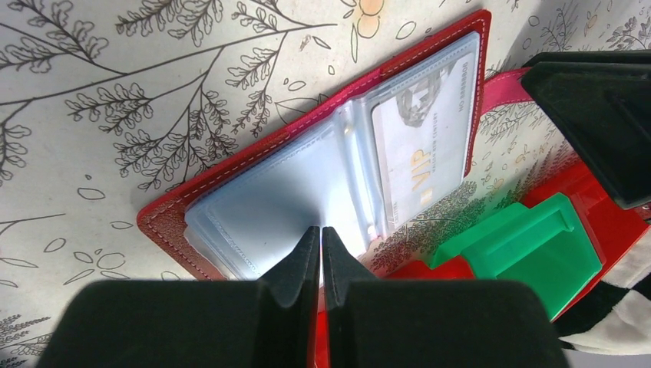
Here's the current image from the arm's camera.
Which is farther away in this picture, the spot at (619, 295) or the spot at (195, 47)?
The spot at (619, 295)
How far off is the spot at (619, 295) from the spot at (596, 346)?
Approx. 91mm
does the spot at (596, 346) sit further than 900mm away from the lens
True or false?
False
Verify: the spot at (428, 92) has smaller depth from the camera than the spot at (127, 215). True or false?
False
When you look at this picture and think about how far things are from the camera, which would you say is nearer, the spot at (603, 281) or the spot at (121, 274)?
The spot at (121, 274)
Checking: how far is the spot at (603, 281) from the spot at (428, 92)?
Approx. 456mm
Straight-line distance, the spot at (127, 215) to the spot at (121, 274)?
Approx. 28mm
